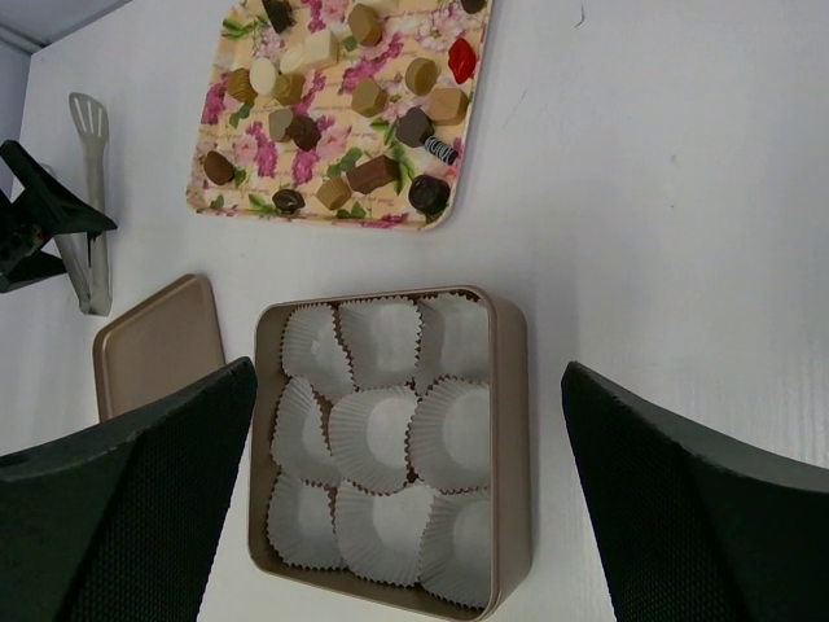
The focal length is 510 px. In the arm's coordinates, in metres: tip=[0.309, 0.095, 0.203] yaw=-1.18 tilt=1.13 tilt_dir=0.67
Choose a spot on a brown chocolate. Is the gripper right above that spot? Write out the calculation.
Brown chocolate: pixel (378, 171)
Spot straight below the gripper: (566, 388)
Error right in the picture ≈ -0.122 m
Error up in the picture ≈ 0.156 m
Picture right, in the arm's axes = (cos(yaw), sin(yaw)) = (cos(-1.18), sin(-1.18)) = (0.381, -0.925)
Picture up, in the arm's axes = (-sin(yaw), cos(yaw)) = (0.925, 0.381)
Move = error right × picture right + error up × picture up = -0.122 × (0.381, -0.925) + 0.156 × (0.925, 0.381) = (0.098, 0.172) m
Target = tip + move = (0.309, 0.095) + (0.098, 0.172) = (0.407, 0.267) m
Distance to move = √(0.098² + 0.172²) = 0.198 m
Lined up (within 0.02 m)? 0.198 ≥ 0.02, so no
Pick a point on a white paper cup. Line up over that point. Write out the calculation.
White paper cup: pixel (378, 528)
Spot straight below the gripper: (566, 388)
Error right in the picture ≈ -0.133 m
Error up in the picture ≈ -0.095 m
Picture right, in the arm's axes = (cos(yaw), sin(yaw)) = (cos(-1.18), sin(-1.18)) = (0.381, -0.925)
Picture up, in the arm's axes = (-sin(yaw), cos(yaw)) = (0.925, 0.381)
Move = error right × picture right + error up × picture up = -0.133 × (0.381, -0.925) + (-0.095) × (0.925, 0.381) = (-0.139, 0.087) m
Target = tip + move = (0.309, 0.095) + (-0.139, 0.087) = (0.170, 0.182) m
Distance to move = √((-0.139)² + 0.087²) = 0.164 m
Lined up to begin with (within 0.02 m)? 0.164 ≥ 0.02, so no
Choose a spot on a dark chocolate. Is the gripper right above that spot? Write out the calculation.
Dark chocolate: pixel (430, 191)
Spot straight below the gripper: (566, 388)
Error right in the picture ≈ -0.082 m
Error up in the picture ≈ 0.135 m
Picture right, in the arm's axes = (cos(yaw), sin(yaw)) = (cos(-1.18), sin(-1.18)) = (0.381, -0.925)
Picture up, in the arm's axes = (-sin(yaw), cos(yaw)) = (0.925, 0.381)
Move = error right × picture right + error up × picture up = -0.082 × (0.381, -0.925) + 0.135 × (0.925, 0.381) = (0.094, 0.127) m
Target = tip + move = (0.309, 0.095) + (0.094, 0.127) = (0.403, 0.222) m
Distance to move = √(0.094² + 0.127²) = 0.158 m
Lined up (within 0.02 m)? 0.158 ≥ 0.02, so no
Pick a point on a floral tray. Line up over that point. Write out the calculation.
Floral tray: pixel (424, 26)
Spot straight below the gripper: (566, 388)
Error right in the picture ≈ -0.091 m
Error up in the picture ≈ 0.273 m
Picture right, in the arm's axes = (cos(yaw), sin(yaw)) = (cos(-1.18), sin(-1.18)) = (0.381, -0.925)
Picture up, in the arm's axes = (-sin(yaw), cos(yaw)) = (0.925, 0.381)
Move = error right × picture right + error up × picture up = -0.091 × (0.381, -0.925) + 0.273 × (0.925, 0.381) = (0.218, 0.188) m
Target = tip + move = (0.309, 0.095) + (0.218, 0.188) = (0.527, 0.283) m
Distance to move = √(0.218² + 0.188²) = 0.288 m
Lined up to begin with (within 0.02 m)? 0.288 ≥ 0.02, so no
